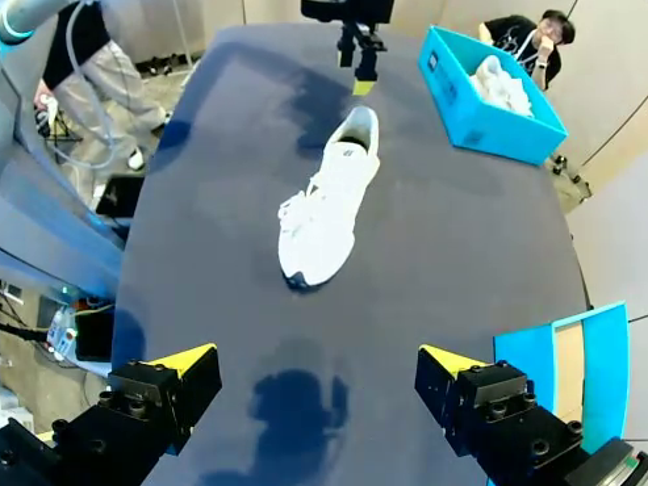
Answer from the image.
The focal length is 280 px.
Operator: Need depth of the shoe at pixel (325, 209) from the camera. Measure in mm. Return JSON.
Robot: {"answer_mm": 367}
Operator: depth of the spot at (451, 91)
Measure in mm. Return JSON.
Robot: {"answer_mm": 518}
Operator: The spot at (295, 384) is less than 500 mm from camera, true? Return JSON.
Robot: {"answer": true}
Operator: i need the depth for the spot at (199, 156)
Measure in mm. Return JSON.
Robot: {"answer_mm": 486}
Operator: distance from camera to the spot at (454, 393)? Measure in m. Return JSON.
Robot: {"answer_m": 0.078}
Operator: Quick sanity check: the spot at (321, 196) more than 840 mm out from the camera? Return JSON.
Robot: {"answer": false}
